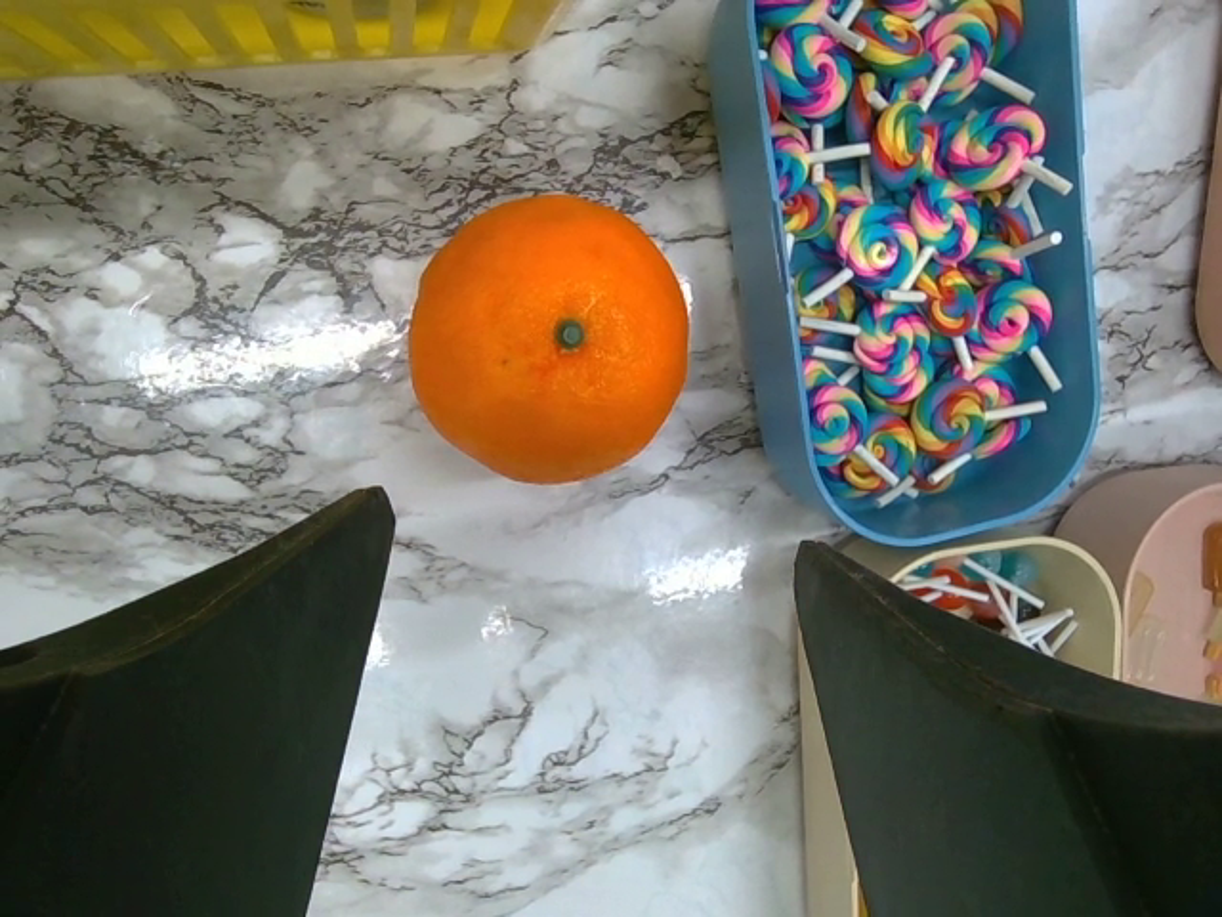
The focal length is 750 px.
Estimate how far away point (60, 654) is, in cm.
8.1
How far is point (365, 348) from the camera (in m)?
0.23
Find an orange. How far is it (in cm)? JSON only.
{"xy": [548, 319], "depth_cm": 17.1}
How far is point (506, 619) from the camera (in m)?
0.25
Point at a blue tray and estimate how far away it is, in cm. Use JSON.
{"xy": [1012, 486], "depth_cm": 24.7}
